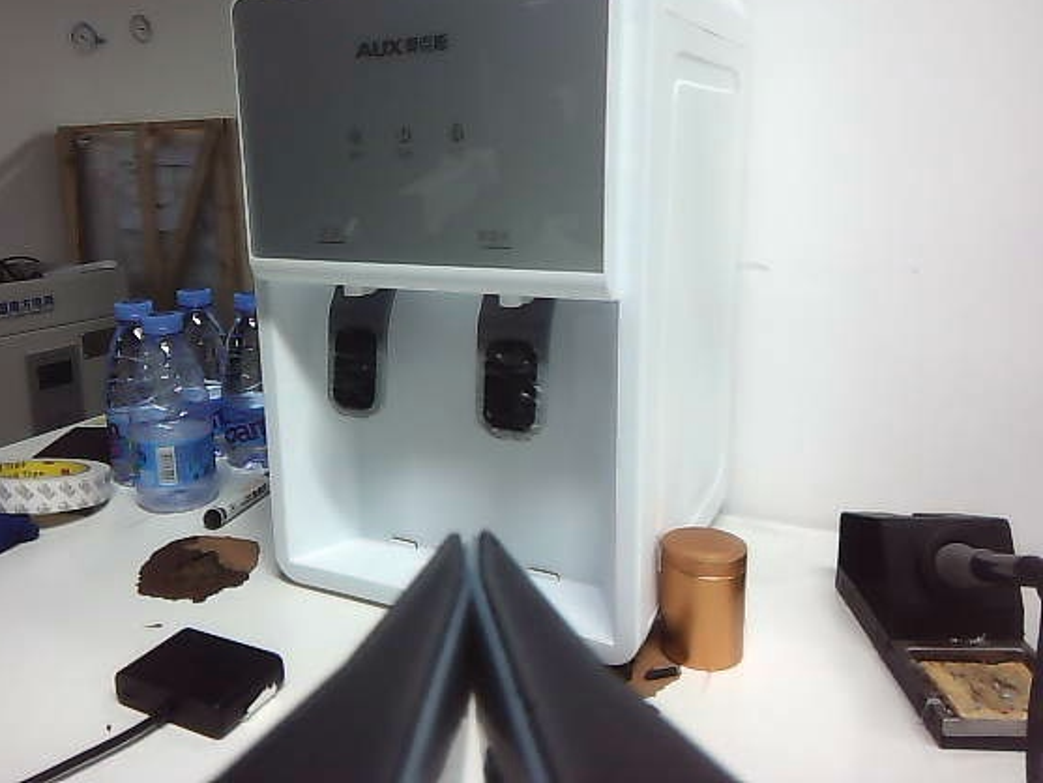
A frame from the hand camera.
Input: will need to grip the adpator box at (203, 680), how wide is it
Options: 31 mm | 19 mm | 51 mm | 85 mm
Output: 51 mm
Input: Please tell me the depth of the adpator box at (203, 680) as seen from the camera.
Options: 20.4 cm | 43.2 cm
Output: 43.2 cm
